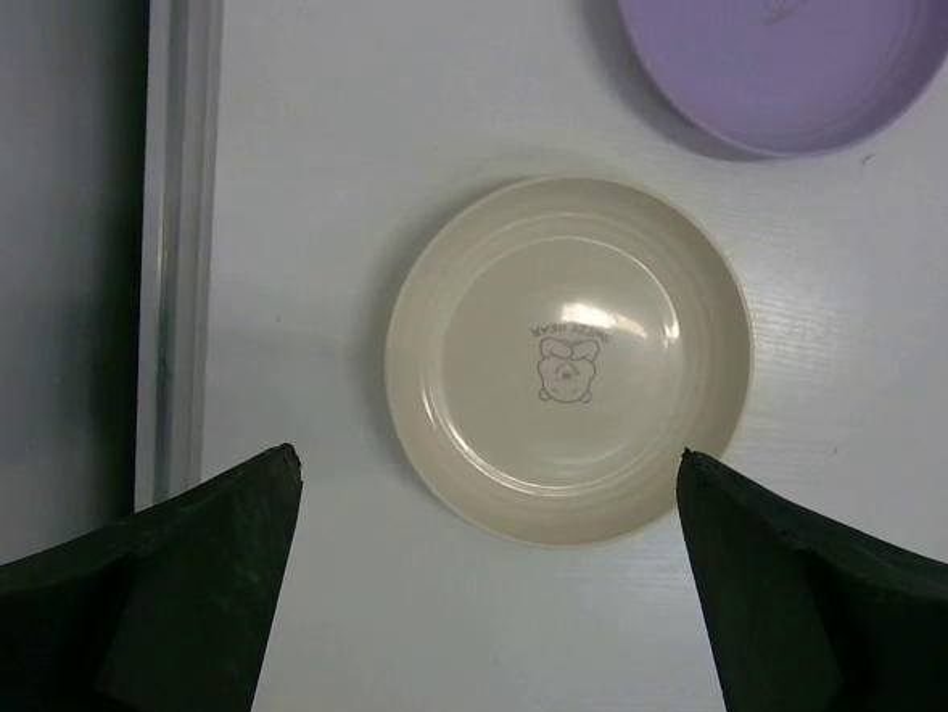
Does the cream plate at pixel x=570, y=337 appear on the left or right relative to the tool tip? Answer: right
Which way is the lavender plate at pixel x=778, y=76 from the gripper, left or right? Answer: right
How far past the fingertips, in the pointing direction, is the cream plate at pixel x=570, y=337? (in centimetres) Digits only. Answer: 16.3
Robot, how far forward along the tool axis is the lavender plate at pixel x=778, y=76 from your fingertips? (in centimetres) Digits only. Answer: 26.9
